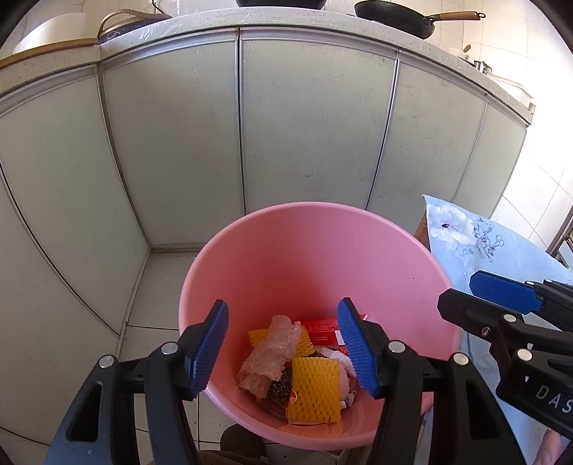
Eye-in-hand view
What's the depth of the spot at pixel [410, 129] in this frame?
55.6 centimeters
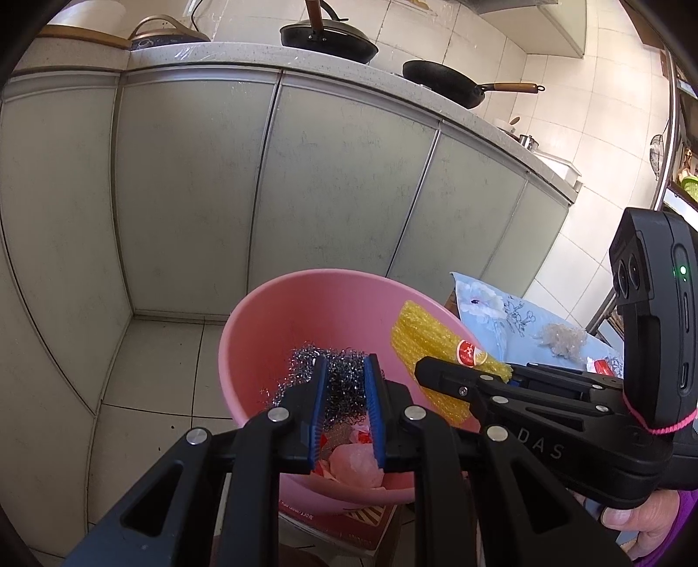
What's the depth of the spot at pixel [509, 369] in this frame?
13.1 centimeters
